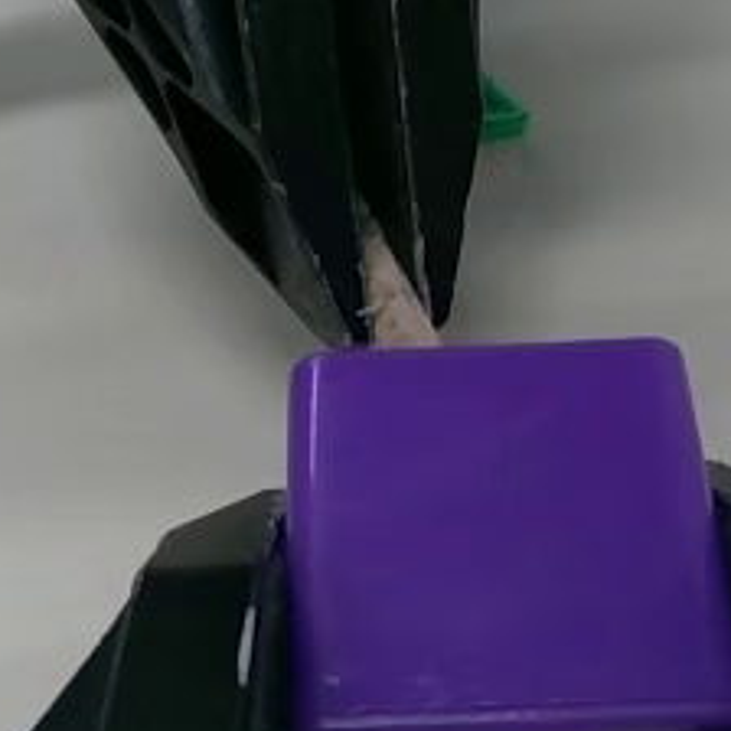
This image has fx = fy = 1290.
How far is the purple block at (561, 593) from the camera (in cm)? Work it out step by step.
True size ≈ 2.7 cm
Edges: (294, 609), (721, 585)
Size in the image = √((721 − 294)² + (609 − 585)²) = 428 px
Distance from the camera = focal length × true size / size in the image = 1290 × 2.7 / 428 = 8.1 cm
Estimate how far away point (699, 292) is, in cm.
13.6
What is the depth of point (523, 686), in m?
0.078
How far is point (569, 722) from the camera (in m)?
0.077
